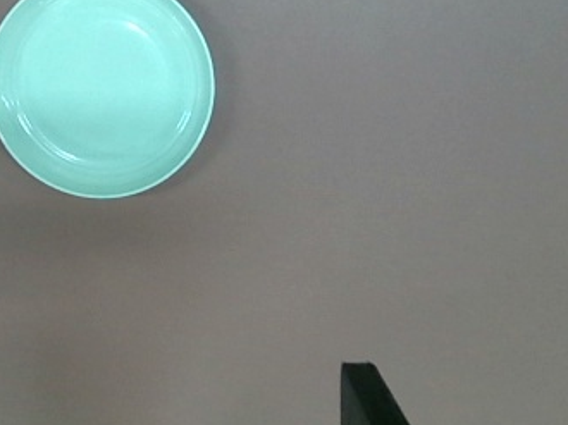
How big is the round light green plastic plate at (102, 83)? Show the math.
True size ≈ 19.9 cm
Edges: (18, 2), (182, 166)
Size in the image = √((182 - 18)² + (166 - 2)²) = 232 px
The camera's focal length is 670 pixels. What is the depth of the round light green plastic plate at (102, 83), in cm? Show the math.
Distance from the camera = focal length × true size / size in the image = 670 × 19.9 / 232 = 57.5 cm
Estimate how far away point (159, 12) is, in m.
0.58
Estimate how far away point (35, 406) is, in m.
0.66
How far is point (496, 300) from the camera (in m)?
0.63
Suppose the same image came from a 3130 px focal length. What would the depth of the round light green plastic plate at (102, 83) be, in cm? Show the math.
Distance from the camera = focal length × true size / size in the image = 3130 × 19.9 / 232 = 268.5 cm
